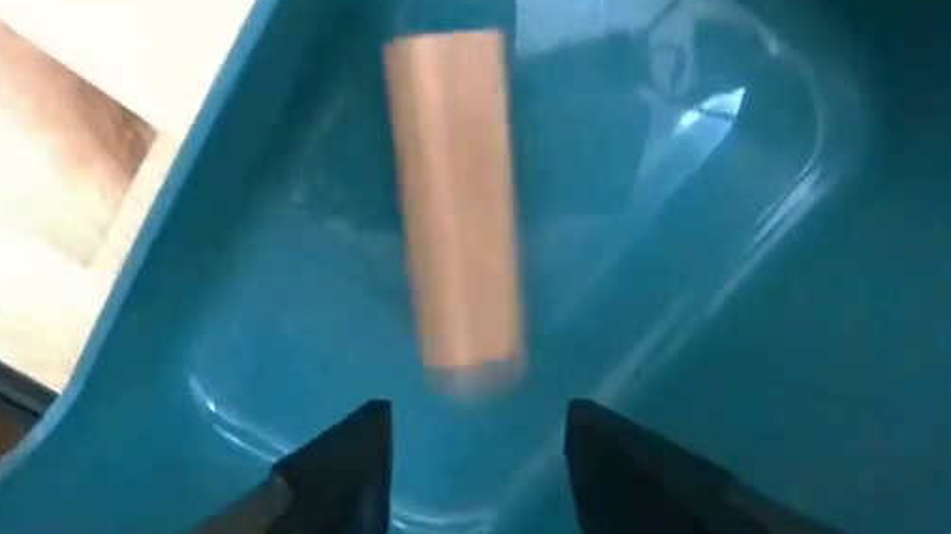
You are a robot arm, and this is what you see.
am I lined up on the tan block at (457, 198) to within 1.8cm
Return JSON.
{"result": false}
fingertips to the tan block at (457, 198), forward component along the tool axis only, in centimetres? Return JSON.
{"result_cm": 3.9}
